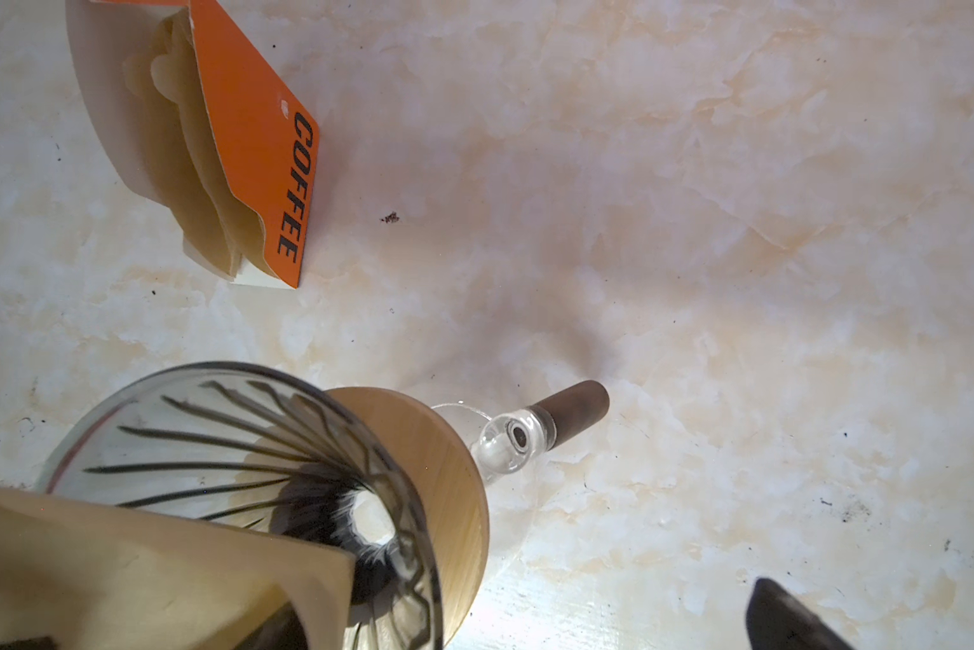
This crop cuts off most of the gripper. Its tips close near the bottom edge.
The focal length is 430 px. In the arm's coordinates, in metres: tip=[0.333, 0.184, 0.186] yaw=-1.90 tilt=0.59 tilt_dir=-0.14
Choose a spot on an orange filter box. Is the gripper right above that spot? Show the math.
Orange filter box: at (207, 133)
Going straight down, the gripper lands at: (566, 482)
Offset right in the picture ≈ -0.179 m
Offset up in the picture ≈ 0.175 m
Picture right, in the arm's axes = (cos(yaw), sin(yaw)) = (cos(-1.90), sin(-1.90)) = (-0.323, -0.946)
Picture up, in the arm's axes = (-sin(yaw), cos(yaw)) = (0.946, -0.323)
Move = offset right × picture right + offset up × picture up = -0.179 × (-0.323, -0.946) + 0.175 × (0.946, -0.323) = (0.223, 0.113) m
Target = tip + move = (0.333, 0.184) + (0.223, 0.113) = (0.556, 0.297) m
Length of the move = √(0.223² + 0.113²) = 0.250 m
Lined up (within 0.02 m)? 0.250 ≥ 0.02, so no
